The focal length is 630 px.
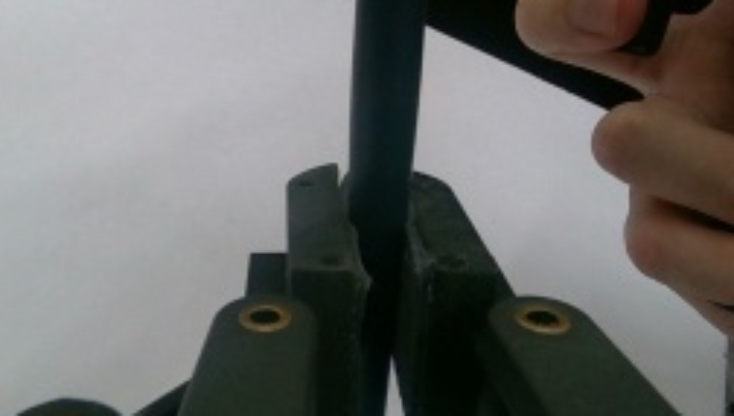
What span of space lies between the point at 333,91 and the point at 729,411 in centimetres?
25.1

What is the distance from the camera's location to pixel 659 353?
288 mm

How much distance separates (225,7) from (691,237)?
1.147 ft

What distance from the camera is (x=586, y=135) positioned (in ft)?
1.425

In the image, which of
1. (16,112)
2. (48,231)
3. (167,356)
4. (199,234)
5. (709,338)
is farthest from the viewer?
(709,338)

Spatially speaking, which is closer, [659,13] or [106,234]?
[659,13]

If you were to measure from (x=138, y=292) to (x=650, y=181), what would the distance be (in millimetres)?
167

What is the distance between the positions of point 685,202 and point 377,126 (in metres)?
0.101

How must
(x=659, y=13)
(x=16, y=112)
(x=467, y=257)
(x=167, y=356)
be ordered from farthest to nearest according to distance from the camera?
(x=16, y=112)
(x=167, y=356)
(x=659, y=13)
(x=467, y=257)

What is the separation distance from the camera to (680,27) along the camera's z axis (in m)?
0.178

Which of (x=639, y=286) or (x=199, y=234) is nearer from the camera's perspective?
(x=199, y=234)

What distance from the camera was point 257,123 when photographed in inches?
13.00

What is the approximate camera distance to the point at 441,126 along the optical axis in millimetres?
389

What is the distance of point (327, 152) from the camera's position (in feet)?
1.082

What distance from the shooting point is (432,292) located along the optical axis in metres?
0.081

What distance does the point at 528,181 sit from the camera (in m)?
0.368

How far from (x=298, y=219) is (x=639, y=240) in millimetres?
109

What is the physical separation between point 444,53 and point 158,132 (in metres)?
0.244

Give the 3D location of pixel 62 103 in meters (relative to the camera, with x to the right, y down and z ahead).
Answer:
(-0.147, -0.051, 0.291)

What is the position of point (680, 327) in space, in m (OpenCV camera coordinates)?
(0.143, 0.055, 0.306)

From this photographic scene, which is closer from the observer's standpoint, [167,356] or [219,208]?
[167,356]

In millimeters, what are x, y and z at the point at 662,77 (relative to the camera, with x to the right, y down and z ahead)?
(76, -34, 174)

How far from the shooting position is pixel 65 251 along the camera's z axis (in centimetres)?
22.4
